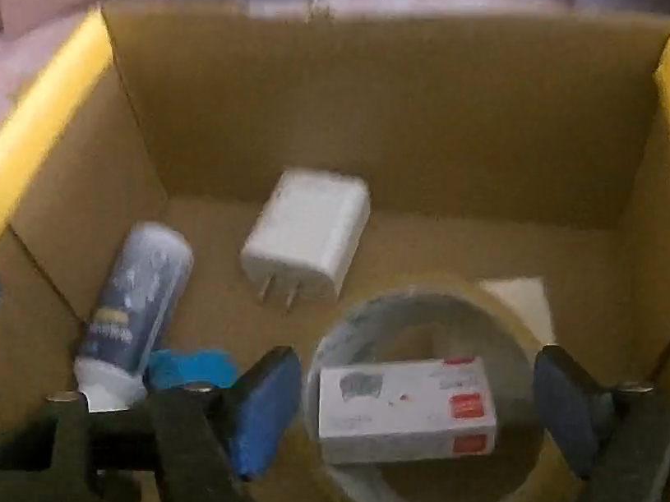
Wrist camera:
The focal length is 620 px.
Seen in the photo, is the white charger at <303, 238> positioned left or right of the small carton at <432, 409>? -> Left
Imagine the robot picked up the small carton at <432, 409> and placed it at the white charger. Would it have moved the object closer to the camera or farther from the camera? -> Farther
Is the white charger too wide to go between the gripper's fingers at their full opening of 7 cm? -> No
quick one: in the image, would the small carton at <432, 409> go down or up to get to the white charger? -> Up
